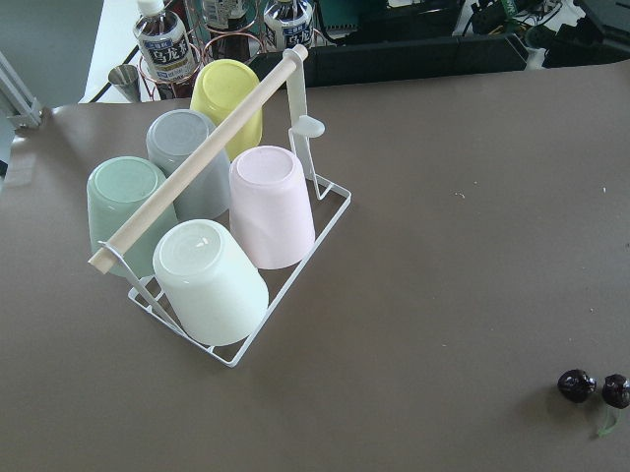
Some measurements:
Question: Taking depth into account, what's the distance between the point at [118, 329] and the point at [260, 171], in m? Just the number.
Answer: 0.236

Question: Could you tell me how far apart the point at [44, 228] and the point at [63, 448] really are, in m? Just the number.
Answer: 0.240

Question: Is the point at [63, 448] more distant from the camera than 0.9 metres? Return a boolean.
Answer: false

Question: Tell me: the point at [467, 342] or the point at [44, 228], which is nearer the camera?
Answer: point at [467, 342]

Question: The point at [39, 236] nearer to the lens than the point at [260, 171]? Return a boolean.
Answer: false

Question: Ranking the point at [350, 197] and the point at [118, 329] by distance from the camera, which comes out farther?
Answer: point at [350, 197]

